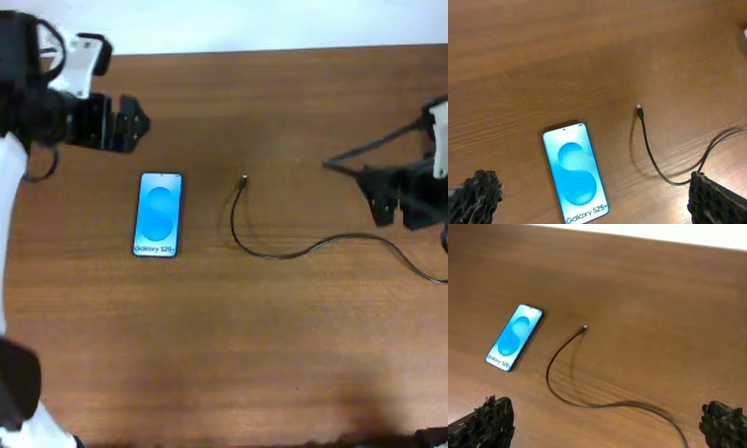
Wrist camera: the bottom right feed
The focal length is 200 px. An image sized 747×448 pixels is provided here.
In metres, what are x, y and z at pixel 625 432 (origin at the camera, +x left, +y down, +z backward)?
(-0.051, 0.172, -0.358)

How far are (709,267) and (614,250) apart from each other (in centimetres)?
23.9

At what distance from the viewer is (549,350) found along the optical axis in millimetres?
456

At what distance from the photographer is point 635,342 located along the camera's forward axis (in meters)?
0.419

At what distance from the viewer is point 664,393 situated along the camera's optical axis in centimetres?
36.8

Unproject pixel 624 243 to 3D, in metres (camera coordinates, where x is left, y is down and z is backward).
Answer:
(-0.073, -0.249, -0.534)

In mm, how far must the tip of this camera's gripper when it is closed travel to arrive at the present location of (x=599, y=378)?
316

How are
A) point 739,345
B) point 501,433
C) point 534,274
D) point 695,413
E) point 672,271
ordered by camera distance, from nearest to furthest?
point 501,433 < point 695,413 < point 739,345 < point 672,271 < point 534,274

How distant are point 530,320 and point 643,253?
0.325 meters

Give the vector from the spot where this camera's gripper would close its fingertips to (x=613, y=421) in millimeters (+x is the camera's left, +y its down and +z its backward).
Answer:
(-23, 122, -276)

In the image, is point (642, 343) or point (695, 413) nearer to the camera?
point (695, 413)

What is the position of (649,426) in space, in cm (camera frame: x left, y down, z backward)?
(-9.4, 16.1, -35.3)

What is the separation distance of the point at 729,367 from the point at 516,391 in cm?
42.6

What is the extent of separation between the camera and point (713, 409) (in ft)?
0.285

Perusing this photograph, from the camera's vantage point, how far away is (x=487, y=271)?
1.975 feet

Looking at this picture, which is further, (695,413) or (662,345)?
(662,345)

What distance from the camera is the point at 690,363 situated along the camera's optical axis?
378mm

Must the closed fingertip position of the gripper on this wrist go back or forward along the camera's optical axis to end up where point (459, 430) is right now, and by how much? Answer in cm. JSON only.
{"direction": "back", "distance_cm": 2.9}

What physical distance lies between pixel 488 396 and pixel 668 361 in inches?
15.05

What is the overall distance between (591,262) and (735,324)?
36.8 cm

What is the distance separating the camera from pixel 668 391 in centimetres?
36.8

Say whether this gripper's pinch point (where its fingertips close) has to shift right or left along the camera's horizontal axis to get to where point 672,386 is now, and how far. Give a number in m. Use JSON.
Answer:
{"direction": "right", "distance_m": 0.134}

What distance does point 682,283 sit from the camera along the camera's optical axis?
44.9 centimetres

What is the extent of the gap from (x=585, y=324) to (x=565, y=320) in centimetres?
5.0

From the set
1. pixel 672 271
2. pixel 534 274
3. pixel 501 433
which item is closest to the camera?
pixel 501 433

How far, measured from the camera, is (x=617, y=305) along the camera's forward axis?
463 millimetres

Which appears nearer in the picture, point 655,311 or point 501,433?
point 501,433
